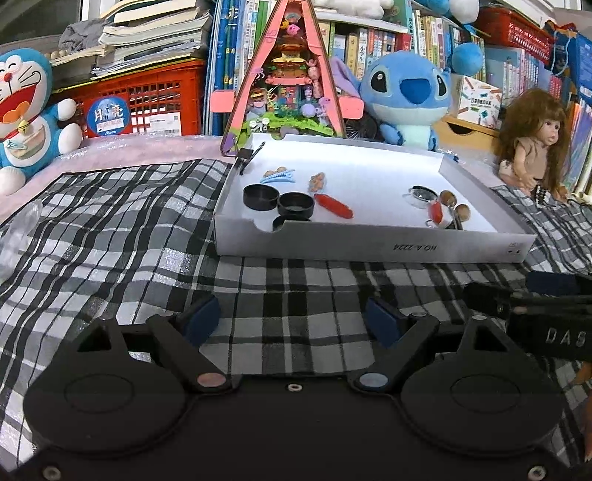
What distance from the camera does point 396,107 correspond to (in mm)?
351

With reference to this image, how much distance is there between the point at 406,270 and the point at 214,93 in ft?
1.16

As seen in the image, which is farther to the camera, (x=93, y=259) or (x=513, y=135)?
(x=513, y=135)

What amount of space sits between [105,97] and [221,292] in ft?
1.53

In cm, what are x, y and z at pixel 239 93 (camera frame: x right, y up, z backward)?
(-7.2, 18.5, -32.8)

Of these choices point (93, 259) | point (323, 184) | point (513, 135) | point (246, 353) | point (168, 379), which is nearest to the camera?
point (168, 379)

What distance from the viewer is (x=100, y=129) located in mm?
412

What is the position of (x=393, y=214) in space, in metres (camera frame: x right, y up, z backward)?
(0.100, 0.019, -0.265)

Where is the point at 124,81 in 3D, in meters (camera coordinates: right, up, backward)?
(-0.296, 0.264, -0.361)

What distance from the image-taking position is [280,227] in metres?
0.18

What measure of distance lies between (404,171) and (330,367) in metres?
0.31

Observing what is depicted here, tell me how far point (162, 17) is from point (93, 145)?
0.25 metres

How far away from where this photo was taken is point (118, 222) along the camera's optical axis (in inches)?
8.47

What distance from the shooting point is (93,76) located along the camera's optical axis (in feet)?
1.10

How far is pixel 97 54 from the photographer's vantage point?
29.2 centimetres

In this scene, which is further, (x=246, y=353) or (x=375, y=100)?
(x=375, y=100)

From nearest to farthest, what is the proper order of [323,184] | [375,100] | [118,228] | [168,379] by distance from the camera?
[168,379], [118,228], [323,184], [375,100]

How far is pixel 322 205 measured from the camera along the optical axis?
26.2 centimetres

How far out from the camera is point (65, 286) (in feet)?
0.49

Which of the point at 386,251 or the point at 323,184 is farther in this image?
the point at 323,184

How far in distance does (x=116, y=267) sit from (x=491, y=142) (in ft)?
2.21

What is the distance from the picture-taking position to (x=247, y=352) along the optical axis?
135 mm

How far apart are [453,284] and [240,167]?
23.5 cm
